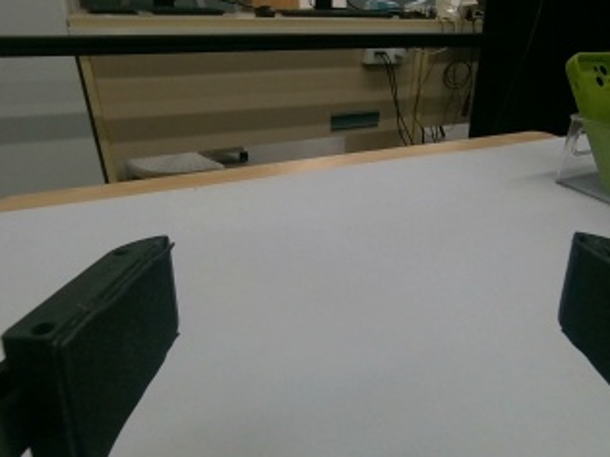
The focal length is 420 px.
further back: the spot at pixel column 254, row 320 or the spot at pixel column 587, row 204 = the spot at pixel column 587, row 204
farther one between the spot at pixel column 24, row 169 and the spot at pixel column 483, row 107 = the spot at pixel column 483, row 107
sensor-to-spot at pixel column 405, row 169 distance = 481 millimetres
